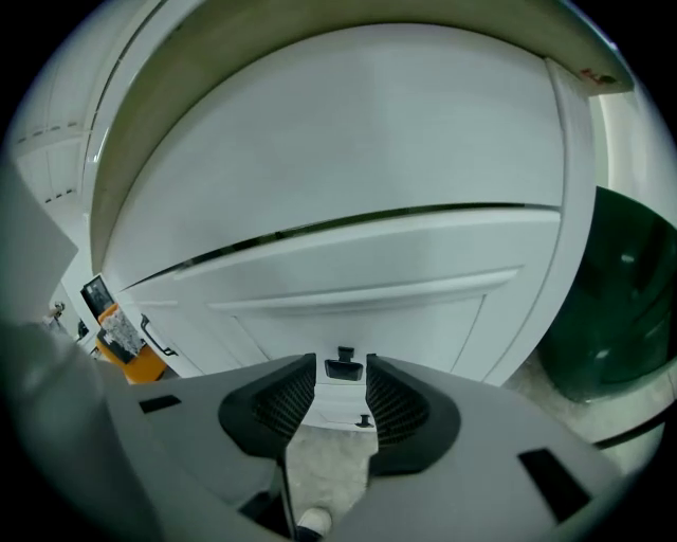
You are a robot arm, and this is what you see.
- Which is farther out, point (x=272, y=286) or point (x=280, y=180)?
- point (x=272, y=286)
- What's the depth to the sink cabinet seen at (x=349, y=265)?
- 82 millimeters
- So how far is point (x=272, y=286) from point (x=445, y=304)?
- 113 millimeters
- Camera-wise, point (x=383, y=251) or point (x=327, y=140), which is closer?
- point (x=327, y=140)
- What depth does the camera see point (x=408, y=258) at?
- 76 millimeters
